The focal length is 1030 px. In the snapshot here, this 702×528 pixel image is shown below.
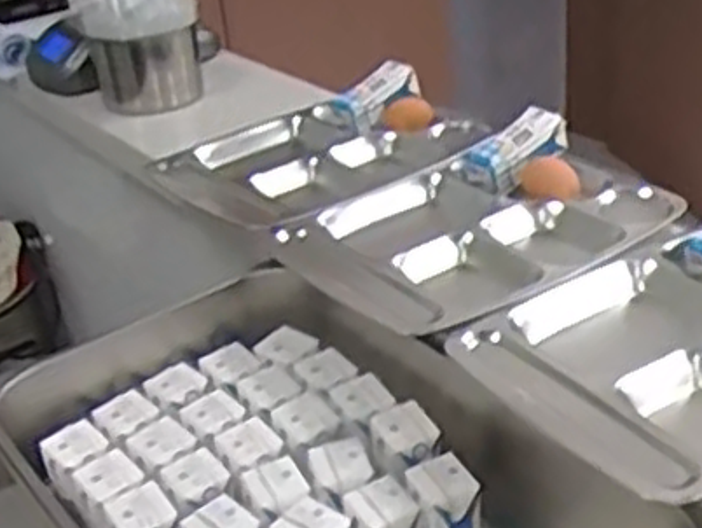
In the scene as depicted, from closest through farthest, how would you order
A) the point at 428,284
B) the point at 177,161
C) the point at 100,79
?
the point at 428,284 < the point at 177,161 < the point at 100,79

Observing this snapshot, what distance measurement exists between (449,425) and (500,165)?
11.12 inches

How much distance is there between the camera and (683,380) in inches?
28.60

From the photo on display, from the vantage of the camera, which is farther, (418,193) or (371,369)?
(418,193)

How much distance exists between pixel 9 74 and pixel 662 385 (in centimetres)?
100.3

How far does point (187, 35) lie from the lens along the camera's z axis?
1.249 meters

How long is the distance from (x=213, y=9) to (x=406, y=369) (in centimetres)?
133.7

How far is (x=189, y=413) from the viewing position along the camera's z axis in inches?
32.92

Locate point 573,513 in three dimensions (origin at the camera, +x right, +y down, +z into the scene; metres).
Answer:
(0.179, 0.201, 0.822)

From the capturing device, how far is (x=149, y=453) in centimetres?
79.6

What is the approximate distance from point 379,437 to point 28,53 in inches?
31.37

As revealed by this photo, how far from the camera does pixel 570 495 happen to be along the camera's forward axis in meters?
0.809

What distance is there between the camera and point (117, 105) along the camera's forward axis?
1294mm

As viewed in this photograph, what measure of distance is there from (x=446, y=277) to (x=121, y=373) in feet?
0.954

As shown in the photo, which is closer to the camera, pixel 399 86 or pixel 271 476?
pixel 271 476

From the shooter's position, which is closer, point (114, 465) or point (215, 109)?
point (114, 465)

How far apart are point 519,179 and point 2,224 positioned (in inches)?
34.67

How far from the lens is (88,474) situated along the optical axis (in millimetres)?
776

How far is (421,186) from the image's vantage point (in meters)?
1.005

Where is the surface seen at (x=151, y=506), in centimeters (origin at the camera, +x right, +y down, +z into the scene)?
(-14.5, 17.6, 75.2)

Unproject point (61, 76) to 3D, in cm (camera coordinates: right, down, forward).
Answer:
(-35.2, -22.9, 127.9)

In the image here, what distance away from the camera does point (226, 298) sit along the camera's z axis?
92.3 centimetres

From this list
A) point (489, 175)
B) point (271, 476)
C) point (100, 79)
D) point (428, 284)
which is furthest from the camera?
point (100, 79)
